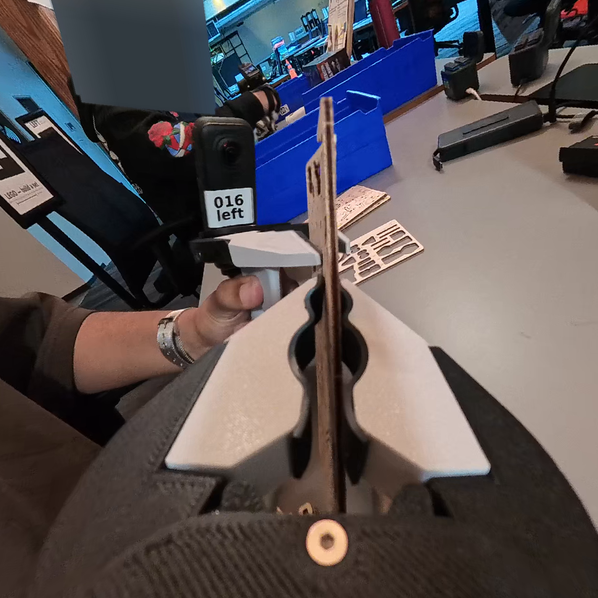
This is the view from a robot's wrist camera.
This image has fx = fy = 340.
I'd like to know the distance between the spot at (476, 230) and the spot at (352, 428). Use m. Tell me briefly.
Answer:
Straight-line distance, the spot at (476, 230) to the spot at (352, 428): 0.329 metres.
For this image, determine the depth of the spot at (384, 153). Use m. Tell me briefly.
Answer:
Seen from the camera, the spot at (384, 153) lies at a depth of 0.548 metres.
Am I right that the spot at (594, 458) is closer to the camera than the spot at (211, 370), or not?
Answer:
Nope.
